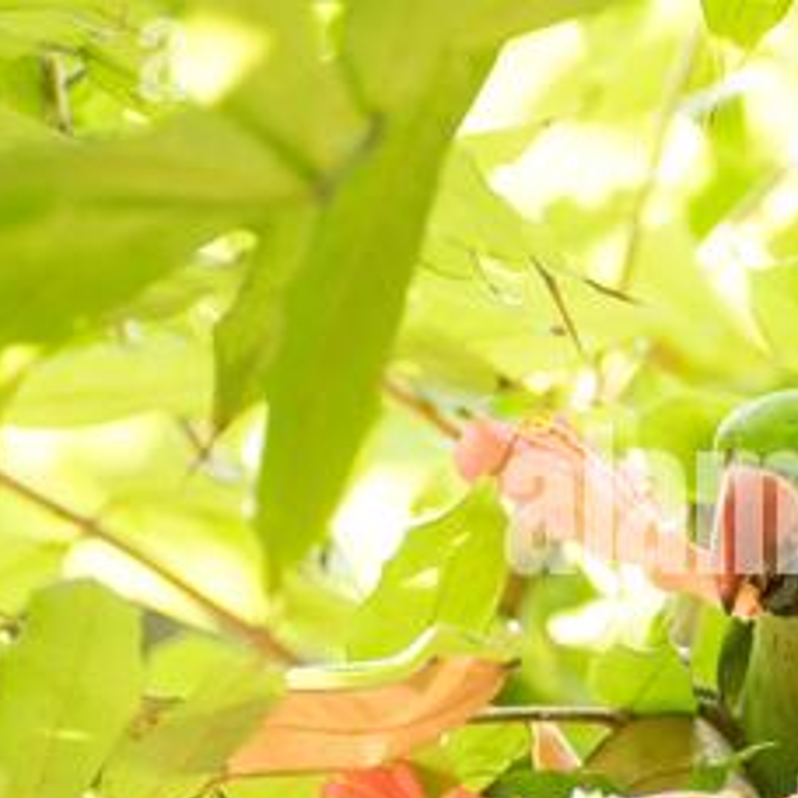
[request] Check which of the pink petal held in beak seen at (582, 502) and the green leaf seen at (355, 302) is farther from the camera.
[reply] Farther: the pink petal held in beak
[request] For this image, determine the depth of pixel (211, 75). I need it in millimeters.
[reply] Around 645mm.
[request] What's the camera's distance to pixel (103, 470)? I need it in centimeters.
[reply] It's roughly 118.4cm from the lens.
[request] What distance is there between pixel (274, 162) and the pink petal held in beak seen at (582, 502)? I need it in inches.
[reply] The distance is about 7.5in.
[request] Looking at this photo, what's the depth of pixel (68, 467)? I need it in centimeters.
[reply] It's about 118.0cm away.
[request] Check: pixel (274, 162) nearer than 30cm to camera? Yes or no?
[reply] No
